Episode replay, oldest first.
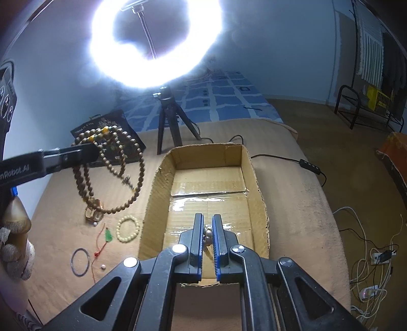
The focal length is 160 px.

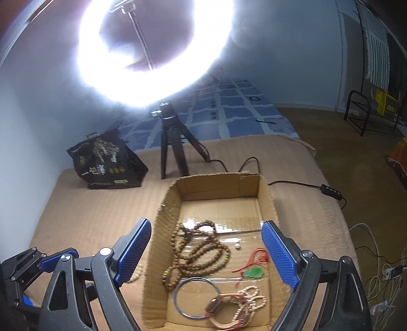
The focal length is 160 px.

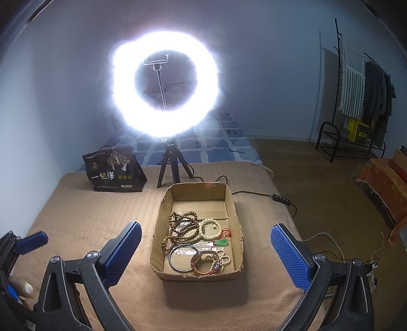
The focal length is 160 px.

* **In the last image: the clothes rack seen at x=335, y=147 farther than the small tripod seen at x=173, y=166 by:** 74.6 cm
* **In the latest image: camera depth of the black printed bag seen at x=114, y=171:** 49.1 cm
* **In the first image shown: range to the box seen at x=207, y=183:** 33.3 cm
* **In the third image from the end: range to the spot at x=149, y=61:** 23.0 cm
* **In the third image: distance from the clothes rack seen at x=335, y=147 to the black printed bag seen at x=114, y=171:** 184.9 cm
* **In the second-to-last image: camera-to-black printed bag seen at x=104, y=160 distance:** 36.0 cm
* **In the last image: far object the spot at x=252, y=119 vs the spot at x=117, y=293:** the spot at x=252, y=119
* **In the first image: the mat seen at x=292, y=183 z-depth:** 31.2 cm
